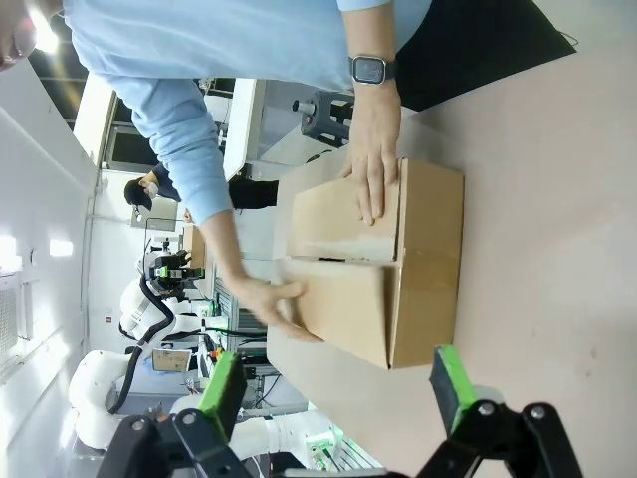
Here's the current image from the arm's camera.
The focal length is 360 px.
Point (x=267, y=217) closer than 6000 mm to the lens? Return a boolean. true
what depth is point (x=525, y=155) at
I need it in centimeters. 35.2 cm
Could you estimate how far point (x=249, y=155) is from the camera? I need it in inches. 65.2 in
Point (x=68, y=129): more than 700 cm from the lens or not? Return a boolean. false
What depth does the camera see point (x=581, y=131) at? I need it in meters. 0.282 m
